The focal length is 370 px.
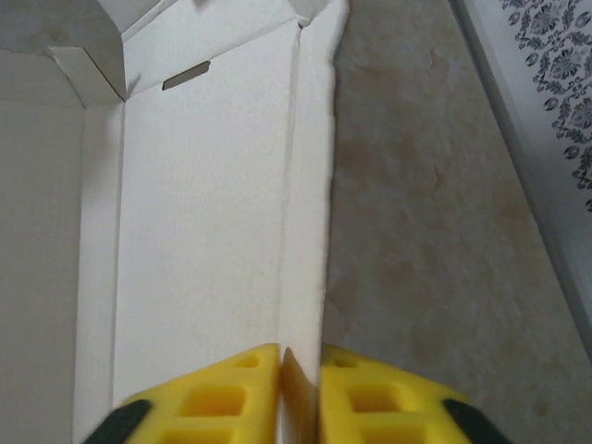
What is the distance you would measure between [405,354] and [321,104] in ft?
0.867

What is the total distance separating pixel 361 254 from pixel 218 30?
220mm

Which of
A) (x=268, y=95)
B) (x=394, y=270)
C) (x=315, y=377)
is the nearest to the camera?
(x=315, y=377)

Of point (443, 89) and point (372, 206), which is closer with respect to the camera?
point (372, 206)

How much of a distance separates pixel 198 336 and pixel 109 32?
284 millimetres

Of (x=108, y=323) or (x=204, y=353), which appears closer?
(x=204, y=353)

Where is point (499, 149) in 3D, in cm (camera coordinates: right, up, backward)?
(23.2, 8.7, -41.0)

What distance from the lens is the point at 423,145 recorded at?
0.372 m

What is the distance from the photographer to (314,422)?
74mm

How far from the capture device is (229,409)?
0.072 meters

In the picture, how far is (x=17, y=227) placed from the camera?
0.609 ft

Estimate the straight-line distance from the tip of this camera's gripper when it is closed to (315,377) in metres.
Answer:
0.021

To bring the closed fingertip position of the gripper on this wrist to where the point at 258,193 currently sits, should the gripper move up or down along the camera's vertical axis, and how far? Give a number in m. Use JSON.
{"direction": "up", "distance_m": 0.045}

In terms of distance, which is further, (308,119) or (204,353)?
(204,353)

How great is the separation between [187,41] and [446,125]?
1.074ft

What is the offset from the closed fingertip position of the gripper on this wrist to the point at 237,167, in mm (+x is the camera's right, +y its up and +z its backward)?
(-20, 54, -27)

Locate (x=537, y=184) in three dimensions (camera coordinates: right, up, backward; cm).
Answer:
(27.6, 4.7, -41.1)

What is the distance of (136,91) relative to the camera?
0.175 m

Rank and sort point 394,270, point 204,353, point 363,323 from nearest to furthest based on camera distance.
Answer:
point 204,353 → point 363,323 → point 394,270

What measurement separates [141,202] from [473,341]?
0.294m

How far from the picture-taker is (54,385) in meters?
0.193

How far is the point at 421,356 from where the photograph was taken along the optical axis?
296 millimetres

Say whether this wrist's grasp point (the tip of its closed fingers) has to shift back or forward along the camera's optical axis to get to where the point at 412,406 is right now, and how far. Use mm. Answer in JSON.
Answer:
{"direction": "back", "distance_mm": 27}

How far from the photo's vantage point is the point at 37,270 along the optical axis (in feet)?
0.627

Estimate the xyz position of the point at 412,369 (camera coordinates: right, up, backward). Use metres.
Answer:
(0.093, -0.115, -0.290)

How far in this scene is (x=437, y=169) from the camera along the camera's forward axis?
0.368m

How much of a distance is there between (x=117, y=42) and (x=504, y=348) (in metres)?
0.427
